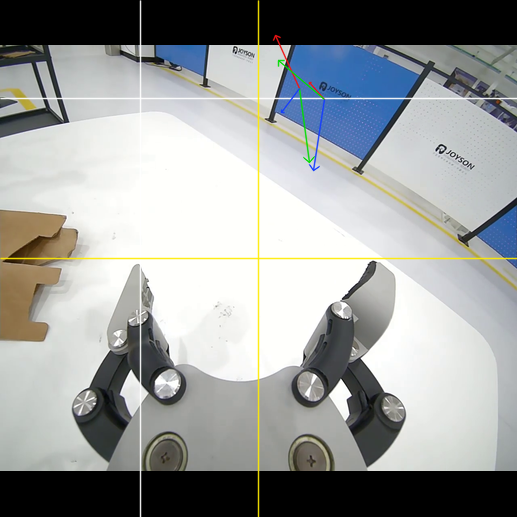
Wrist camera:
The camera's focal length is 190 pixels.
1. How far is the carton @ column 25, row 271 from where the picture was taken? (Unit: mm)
204 millimeters.
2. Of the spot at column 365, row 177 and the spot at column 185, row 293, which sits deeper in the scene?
The spot at column 365, row 177.
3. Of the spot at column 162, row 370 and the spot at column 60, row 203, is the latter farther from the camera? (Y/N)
Y.
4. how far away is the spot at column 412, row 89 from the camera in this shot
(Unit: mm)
1692 millimeters.
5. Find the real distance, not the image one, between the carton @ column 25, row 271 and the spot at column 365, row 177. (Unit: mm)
2925 millimeters.
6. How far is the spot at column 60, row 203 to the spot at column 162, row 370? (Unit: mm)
365 millimeters.
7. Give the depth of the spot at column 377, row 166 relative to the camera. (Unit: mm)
2318 millimeters.
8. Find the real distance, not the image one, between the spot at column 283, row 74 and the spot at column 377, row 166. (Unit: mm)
1685 millimeters.
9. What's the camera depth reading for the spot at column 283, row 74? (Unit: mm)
2357 millimeters.
